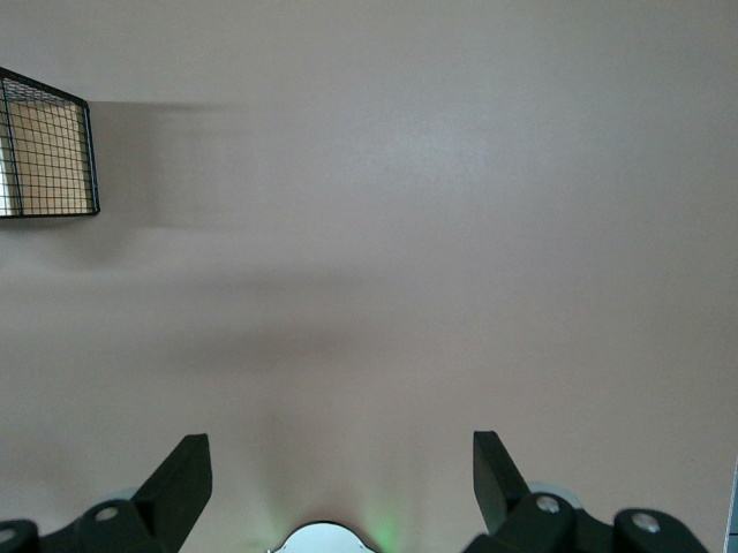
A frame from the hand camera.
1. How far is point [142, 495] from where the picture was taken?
4.5 in
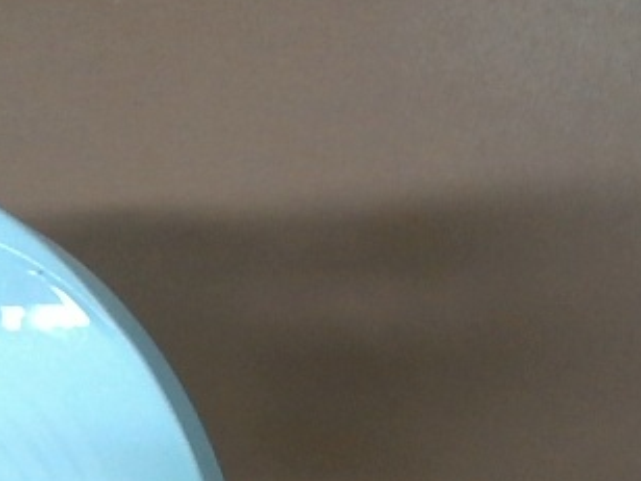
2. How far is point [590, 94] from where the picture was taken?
12.3 in
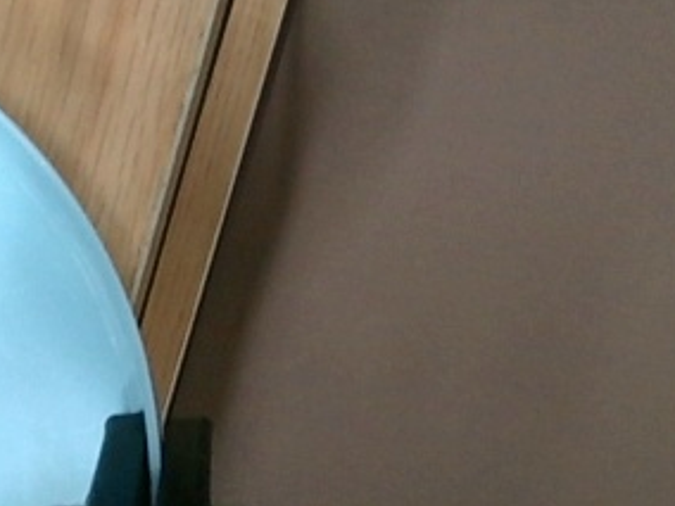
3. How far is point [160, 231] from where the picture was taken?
6.5 in
